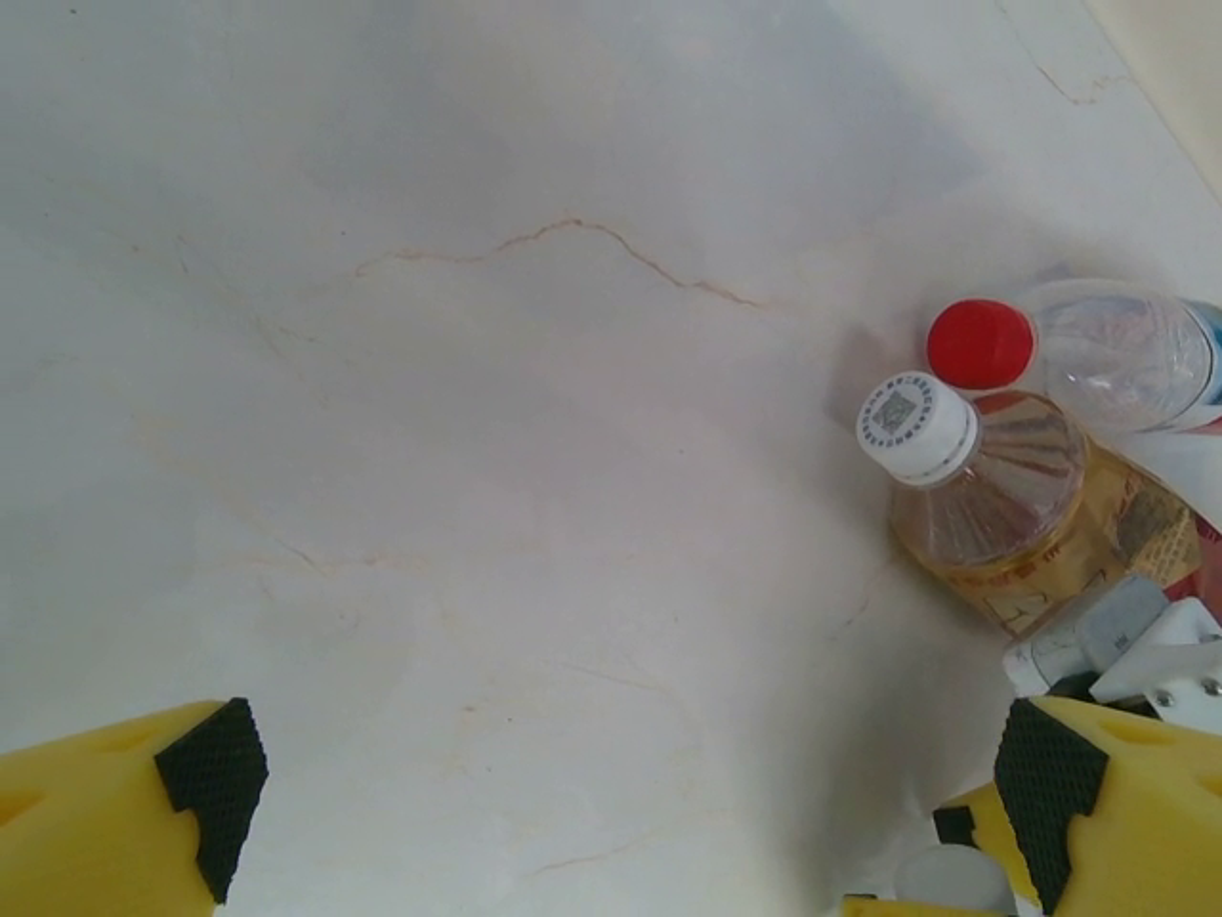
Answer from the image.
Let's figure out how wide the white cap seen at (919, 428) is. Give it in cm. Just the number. 3.3
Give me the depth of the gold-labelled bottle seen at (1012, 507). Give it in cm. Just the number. 22.3
